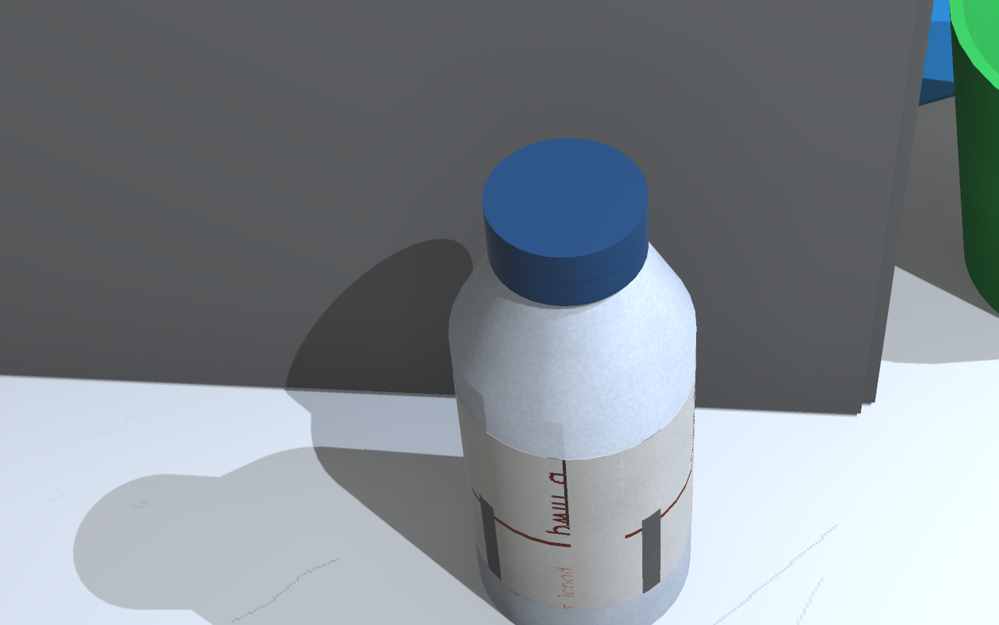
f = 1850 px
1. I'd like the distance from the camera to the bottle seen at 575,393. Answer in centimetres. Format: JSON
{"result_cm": 34.3}
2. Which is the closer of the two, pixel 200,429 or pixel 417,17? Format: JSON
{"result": "pixel 417,17"}
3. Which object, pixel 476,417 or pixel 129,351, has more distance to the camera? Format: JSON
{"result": "pixel 129,351"}
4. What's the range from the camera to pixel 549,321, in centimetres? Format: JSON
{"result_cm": 33.7}
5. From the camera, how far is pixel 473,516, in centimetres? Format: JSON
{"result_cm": 39.9}
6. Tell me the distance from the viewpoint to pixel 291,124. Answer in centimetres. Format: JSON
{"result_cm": 38.8}
